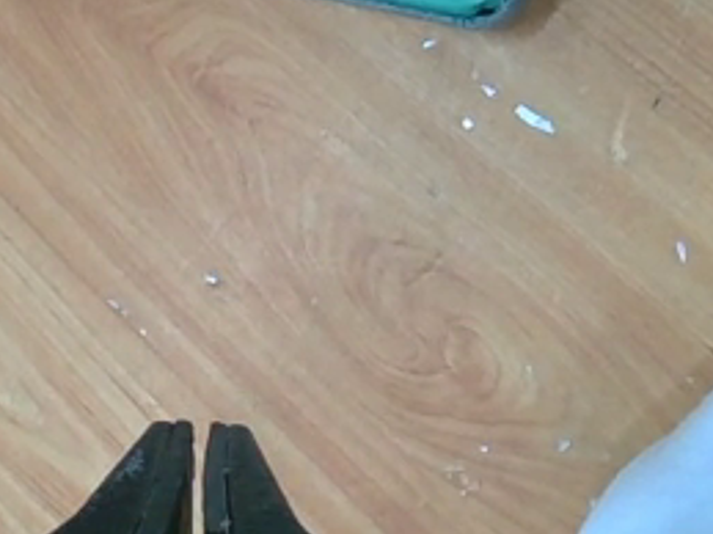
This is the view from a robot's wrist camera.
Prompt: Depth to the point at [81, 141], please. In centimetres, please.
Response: 27.3

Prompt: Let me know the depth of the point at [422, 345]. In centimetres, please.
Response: 25.2

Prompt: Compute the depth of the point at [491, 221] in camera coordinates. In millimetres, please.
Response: 245

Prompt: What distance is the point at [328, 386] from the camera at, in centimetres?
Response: 25.9

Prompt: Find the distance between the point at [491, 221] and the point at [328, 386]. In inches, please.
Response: 2.0

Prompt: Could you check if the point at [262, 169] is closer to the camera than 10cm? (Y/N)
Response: N

